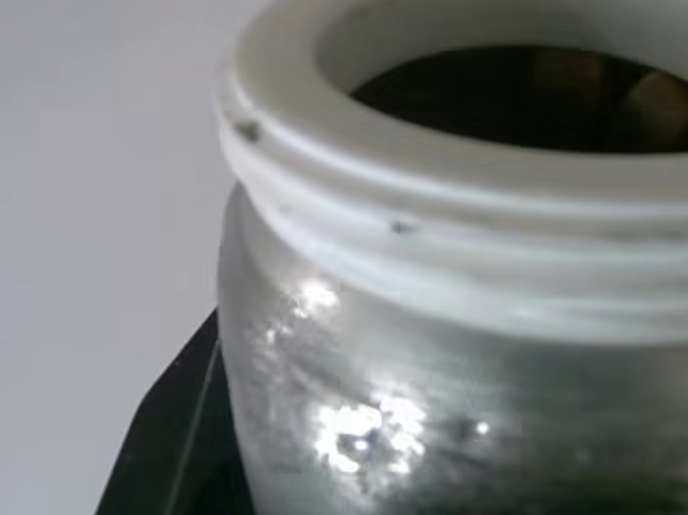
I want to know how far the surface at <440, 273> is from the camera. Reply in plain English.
I'd estimate 2.9 inches.
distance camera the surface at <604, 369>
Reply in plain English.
Estimated at 2.7 inches.
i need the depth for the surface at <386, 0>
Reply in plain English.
Looks like 2.7 inches.
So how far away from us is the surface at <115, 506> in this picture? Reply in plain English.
Approximately 2.5 inches.
